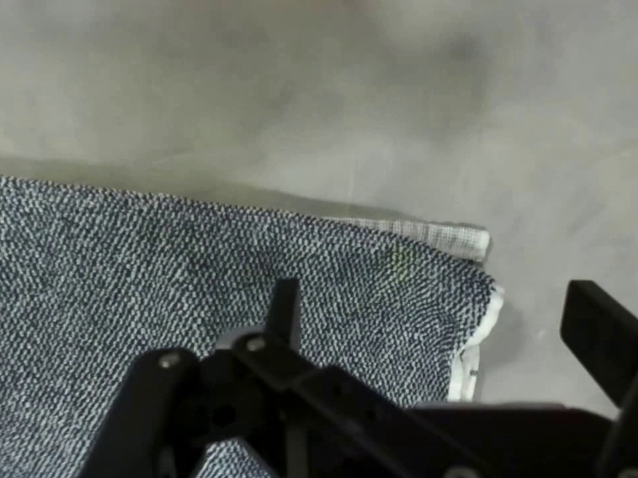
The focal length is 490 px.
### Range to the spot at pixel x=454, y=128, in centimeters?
26.6 centimeters.

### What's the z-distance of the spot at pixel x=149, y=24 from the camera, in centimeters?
24.2 centimeters.

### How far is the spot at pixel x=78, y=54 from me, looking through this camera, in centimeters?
24.3 centimeters.

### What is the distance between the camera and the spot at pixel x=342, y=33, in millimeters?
250 millimeters.

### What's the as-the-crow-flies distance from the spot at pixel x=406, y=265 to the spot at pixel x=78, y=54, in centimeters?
19.1 centimeters.

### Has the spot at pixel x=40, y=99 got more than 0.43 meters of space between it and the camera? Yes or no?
No.

